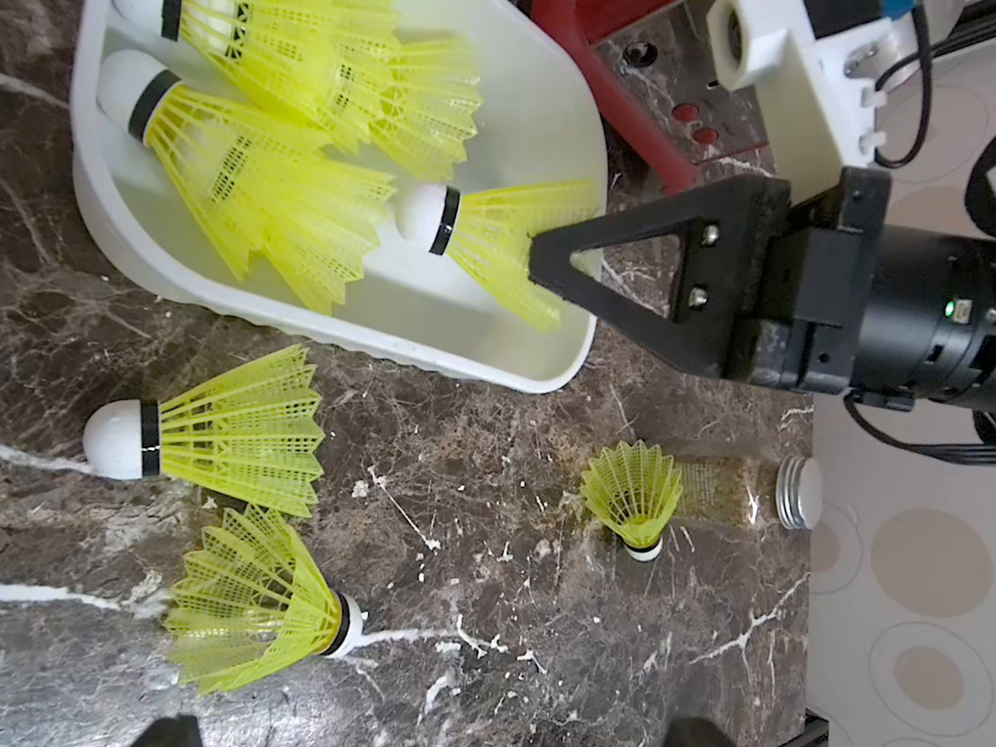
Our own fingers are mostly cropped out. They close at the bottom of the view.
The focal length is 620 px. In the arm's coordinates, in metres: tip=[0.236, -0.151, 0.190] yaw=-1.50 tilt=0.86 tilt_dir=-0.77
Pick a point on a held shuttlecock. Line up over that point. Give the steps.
Held shuttlecock: pixel (482, 233)
Spot straight below the gripper: (109, 561)
Error right in the image ~ 0.114 m
Error up in the image ~ 0.120 m
Image right, in the arm's axes = (cos(yaw), sin(yaw)) = (cos(-1.50), sin(-1.50)) = (0.071, -0.997)
Image up, in the arm's axes = (-sin(yaw), cos(yaw)) = (0.997, 0.071)
Move = error right * image right + error up * image up = 0.114 * (0.071, -0.997) + 0.120 * (0.997, 0.071) = (0.128, -0.105) m
Target = tip + move = (0.236, -0.151) + (0.128, -0.105) = (0.364, -0.256) m
Distance to move = sqrt(0.128**2 + (-0.105)**2) = 0.166 m
Already lined up (within 0.02 m)? 0.166 >= 0.02, so no
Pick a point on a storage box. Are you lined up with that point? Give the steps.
Storage box: pixel (125, 223)
Spot straight below the gripper: (109, 561)
Error right in the image ~ -0.016 m, ignoring height (the point only appears right of the landing spot because of the viewpoint)
Error up in the image ~ 0.100 m
Image right, in the arm's axes = (cos(yaw), sin(yaw)) = (cos(-1.50), sin(-1.50)) = (0.071, -0.997)
Image up, in the arm's axes = (-sin(yaw), cos(yaw)) = (0.997, 0.071)
Move = error right * image right + error up * image up = -0.016 * (0.071, -0.997) + 0.100 * (0.997, 0.071) = (0.099, 0.023) m
Target = tip + move = (0.236, -0.151) + (0.099, 0.023) = (0.335, -0.128) m
Distance to move = sqrt(0.099**2 + 0.023**2) = 0.102 m
Lined up (within 0.02 m)? 0.102 >= 0.02, so no
